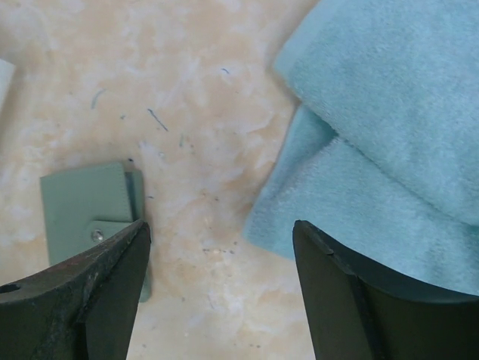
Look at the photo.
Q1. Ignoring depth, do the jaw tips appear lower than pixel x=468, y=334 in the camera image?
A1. No

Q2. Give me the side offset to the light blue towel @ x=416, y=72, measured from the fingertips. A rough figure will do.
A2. 0.12 metres to the right

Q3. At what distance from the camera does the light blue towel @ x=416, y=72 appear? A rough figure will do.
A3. Around 0.21 metres

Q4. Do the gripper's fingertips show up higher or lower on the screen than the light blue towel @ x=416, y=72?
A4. Lower

